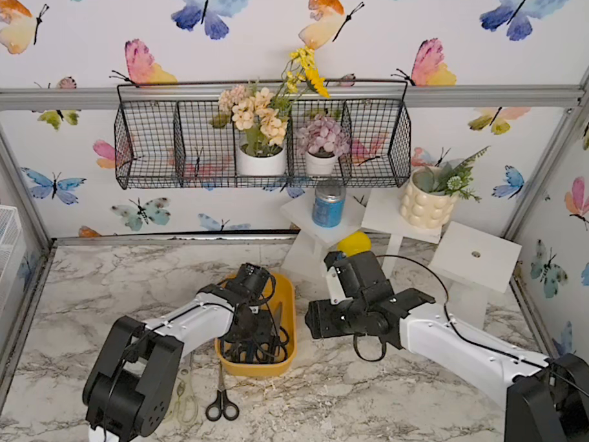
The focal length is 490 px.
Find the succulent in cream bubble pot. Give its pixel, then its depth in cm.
(431, 194), 87.5 cm
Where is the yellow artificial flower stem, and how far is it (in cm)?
(303, 68), 83.3 cm
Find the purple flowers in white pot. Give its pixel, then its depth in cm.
(321, 139), 89.6 cm
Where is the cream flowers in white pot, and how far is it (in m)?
(259, 119), 0.822 m
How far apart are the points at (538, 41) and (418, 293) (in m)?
0.580
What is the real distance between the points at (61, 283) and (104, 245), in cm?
15.9
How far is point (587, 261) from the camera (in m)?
0.975
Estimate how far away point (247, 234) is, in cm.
127.1
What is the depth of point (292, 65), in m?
0.845
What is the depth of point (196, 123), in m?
0.982
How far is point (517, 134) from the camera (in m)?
1.034
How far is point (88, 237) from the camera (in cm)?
127.4
